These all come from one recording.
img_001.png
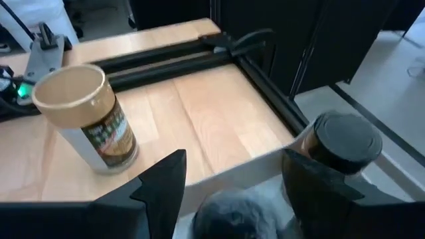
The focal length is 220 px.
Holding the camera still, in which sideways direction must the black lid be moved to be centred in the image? left
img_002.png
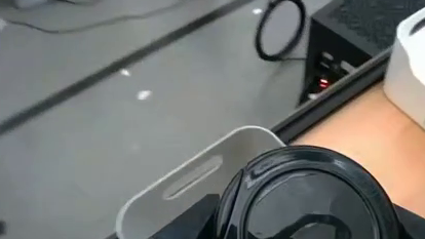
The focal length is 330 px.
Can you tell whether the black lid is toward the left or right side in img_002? right
